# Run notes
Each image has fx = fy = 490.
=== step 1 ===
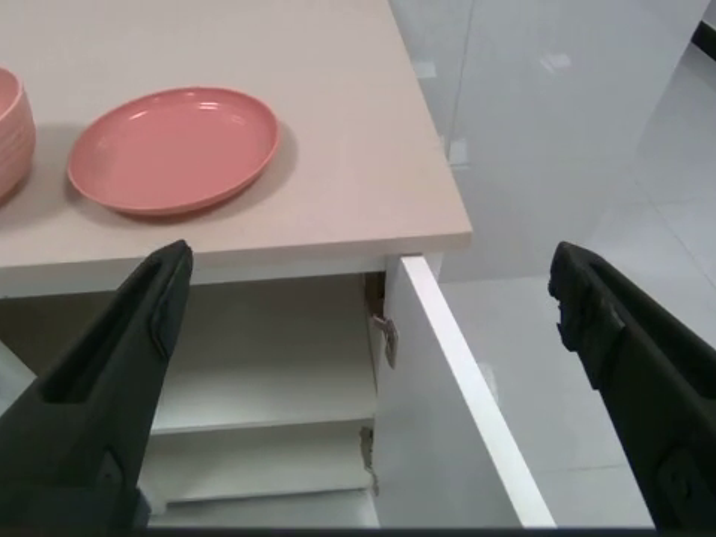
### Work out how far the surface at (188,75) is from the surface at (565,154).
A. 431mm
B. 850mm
B

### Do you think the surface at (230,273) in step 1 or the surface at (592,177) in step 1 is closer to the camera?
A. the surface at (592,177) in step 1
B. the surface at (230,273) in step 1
B

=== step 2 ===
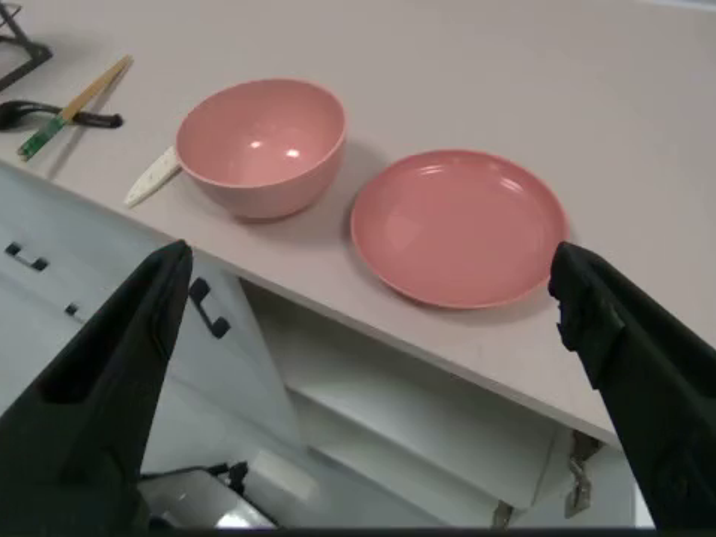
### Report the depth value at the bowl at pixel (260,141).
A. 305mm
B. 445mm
B

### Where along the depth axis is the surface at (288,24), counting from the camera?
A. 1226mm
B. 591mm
B

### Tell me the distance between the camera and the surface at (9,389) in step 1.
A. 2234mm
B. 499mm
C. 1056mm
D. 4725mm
B

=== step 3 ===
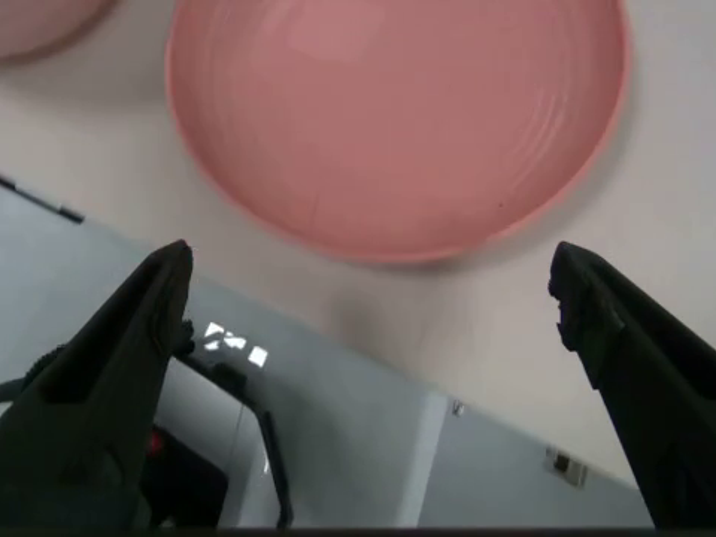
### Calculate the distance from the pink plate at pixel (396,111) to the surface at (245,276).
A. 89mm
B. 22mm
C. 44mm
A

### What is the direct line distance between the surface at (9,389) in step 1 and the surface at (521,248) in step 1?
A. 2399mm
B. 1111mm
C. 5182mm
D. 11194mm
B

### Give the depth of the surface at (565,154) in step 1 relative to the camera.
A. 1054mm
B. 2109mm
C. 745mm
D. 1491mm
A

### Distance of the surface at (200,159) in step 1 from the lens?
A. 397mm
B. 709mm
A

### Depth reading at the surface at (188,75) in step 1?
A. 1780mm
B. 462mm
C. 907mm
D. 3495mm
B

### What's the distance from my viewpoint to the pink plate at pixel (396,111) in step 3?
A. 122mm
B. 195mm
B

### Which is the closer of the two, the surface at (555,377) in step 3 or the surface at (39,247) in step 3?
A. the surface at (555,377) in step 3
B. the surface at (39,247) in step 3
A

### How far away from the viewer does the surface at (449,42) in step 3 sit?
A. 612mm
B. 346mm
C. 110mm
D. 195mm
D

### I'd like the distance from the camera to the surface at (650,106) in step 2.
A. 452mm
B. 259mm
A

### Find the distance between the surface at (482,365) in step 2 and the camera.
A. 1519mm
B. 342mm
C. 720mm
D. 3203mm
B

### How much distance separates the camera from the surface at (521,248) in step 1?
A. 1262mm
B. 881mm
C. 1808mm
A

